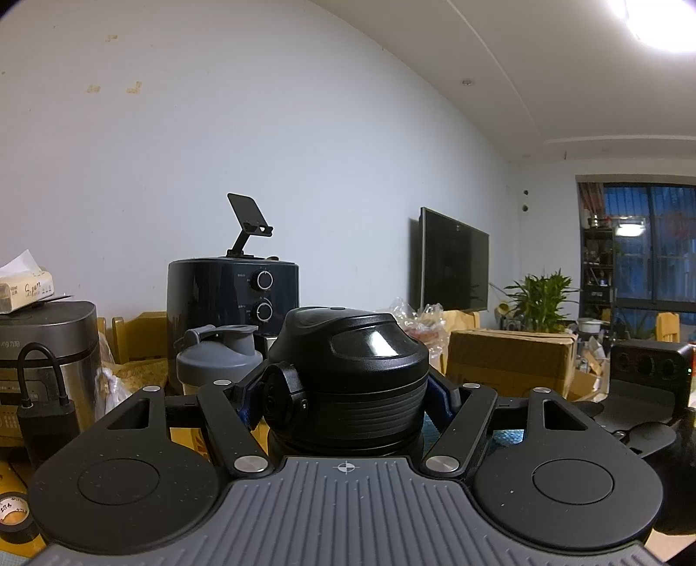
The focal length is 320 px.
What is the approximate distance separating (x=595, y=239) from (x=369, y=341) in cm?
372.1

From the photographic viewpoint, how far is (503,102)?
1.897 meters

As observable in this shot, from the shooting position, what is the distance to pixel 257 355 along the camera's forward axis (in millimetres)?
327

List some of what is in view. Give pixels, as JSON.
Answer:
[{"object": "silver cooker", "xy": [45, 368]}]

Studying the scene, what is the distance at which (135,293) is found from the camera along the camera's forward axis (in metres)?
0.767

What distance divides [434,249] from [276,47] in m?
1.250

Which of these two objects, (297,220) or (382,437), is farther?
(297,220)

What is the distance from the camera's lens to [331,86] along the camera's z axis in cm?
122.9

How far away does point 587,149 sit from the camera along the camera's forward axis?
231.1cm

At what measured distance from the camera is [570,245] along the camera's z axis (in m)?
2.711

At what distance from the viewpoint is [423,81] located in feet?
5.752

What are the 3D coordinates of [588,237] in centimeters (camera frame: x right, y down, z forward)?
(257.6, -58.9, 270.8)

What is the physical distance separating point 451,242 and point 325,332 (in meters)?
1.823

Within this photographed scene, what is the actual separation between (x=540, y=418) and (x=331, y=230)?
125.1cm

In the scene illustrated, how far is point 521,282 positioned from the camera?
120.38 inches

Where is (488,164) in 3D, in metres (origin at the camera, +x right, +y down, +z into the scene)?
(1.241, -1.129, 2.491)

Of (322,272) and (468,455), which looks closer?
(468,455)

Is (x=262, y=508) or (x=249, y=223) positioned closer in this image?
(x=262, y=508)
